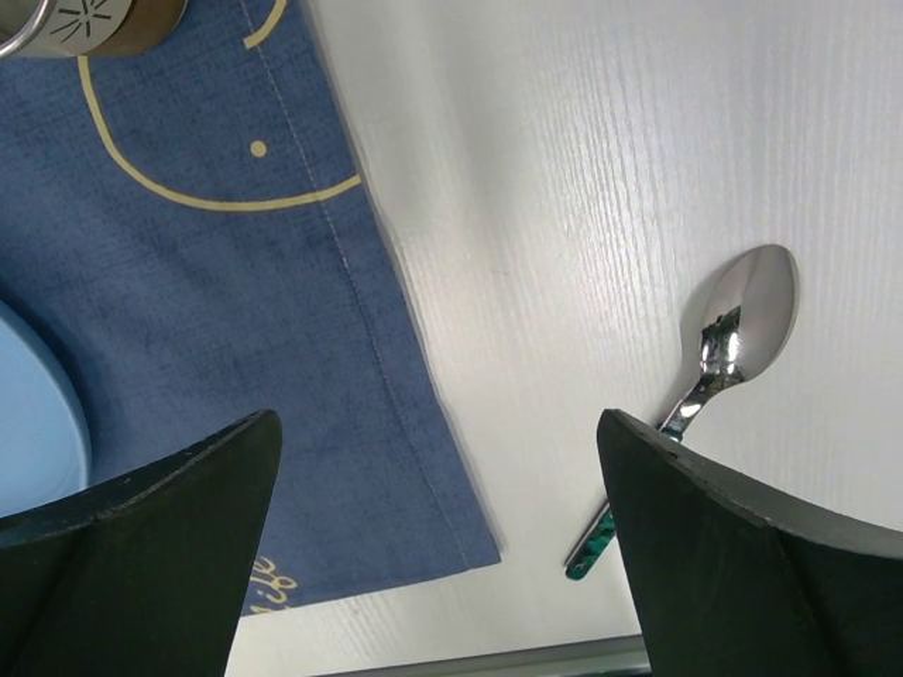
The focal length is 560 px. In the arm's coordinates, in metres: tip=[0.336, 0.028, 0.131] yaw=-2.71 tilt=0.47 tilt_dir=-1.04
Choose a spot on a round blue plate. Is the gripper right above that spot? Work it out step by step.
Round blue plate: at (45, 454)
Spot straight below the gripper: (454, 289)
Gap right in the picture ≈ -0.220 m
Gap up in the picture ≈ -0.097 m
Picture right, in the arm's axes = (cos(yaw), sin(yaw)) = (cos(-2.71), sin(-2.71)) = (-0.908, -0.418)
Picture up, in the arm's axes = (-sin(yaw), cos(yaw)) = (0.418, -0.908)
Move = gap right × picture right + gap up × picture up = -0.220 × (-0.908, -0.418) + (-0.097) × (0.418, -0.908) = (0.159, 0.180) m
New position = tip + move = (0.336, 0.028) + (0.159, 0.180) = (0.495, 0.208) m
Length of the move = √(0.159² + 0.180²) = 0.240 m
Lined up (within 0.02 m)? 0.240 ≥ 0.02, so no
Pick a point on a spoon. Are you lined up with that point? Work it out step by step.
Spoon: at (751, 310)
Spot straight below the gripper: (454, 289)
Gap right in the picture ≈ 0.135 m
Gap up in the picture ≈ -0.005 m
Picture right, in the arm's axes = (cos(yaw), sin(yaw)) = (cos(-2.71), sin(-2.71)) = (-0.908, -0.418)
Picture up, in the arm's axes = (-sin(yaw), cos(yaw)) = (0.418, -0.908)
Move = gap right × picture right + gap up × picture up = 0.135 × (-0.908, -0.418) + (-0.005) × (0.418, -0.908) = (-0.125, -0.052) m
New position = tip + move = (0.336, 0.028) + (-0.125, -0.052) = (0.211, -0.024) m
Length of the move = √((-0.125)² + (-0.052)²) = 0.135 m
Lined up (within 0.02 m)? 0.135 ≥ 0.02, so no
